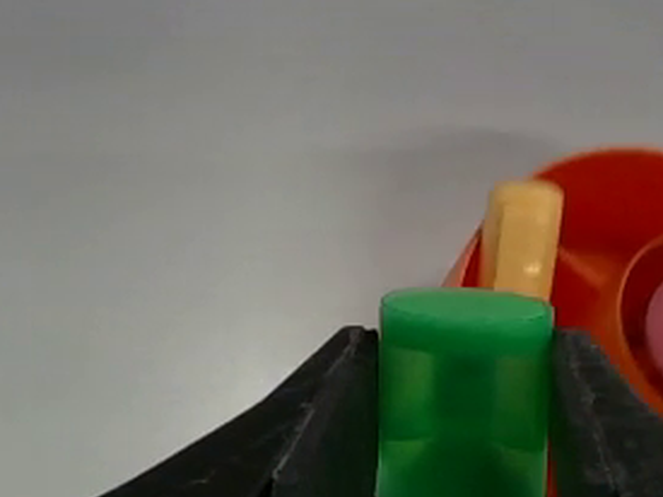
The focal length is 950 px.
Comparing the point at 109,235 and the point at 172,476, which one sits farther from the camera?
the point at 109,235

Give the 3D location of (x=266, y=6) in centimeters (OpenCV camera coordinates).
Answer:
(-2.8, -10.8, 43.3)

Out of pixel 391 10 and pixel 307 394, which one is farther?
pixel 391 10

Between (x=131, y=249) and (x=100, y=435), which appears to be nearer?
(x=100, y=435)

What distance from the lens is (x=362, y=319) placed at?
0.380 m

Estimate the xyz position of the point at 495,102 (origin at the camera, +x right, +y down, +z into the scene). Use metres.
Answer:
(0.076, -0.067, 0.430)

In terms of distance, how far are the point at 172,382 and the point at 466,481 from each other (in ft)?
0.836

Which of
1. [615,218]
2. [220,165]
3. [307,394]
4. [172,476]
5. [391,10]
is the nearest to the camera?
[172,476]

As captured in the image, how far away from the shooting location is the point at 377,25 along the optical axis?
1.436ft

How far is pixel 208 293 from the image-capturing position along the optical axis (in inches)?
14.82

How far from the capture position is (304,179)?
40.1 centimetres

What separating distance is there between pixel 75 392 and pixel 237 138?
120 mm

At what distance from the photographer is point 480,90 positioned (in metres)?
0.432

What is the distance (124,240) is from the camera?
381mm

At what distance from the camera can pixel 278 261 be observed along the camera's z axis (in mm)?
385

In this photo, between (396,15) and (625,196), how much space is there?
16.1 centimetres

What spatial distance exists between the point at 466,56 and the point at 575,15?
66 mm

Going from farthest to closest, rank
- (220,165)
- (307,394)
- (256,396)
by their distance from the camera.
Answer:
(220,165), (256,396), (307,394)

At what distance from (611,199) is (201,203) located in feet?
0.532

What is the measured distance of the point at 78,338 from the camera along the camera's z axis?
363 mm

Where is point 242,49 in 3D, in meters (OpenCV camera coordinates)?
(-0.037, -0.086, 0.422)

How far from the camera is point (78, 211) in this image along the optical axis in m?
0.383

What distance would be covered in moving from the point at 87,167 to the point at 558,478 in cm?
33.1
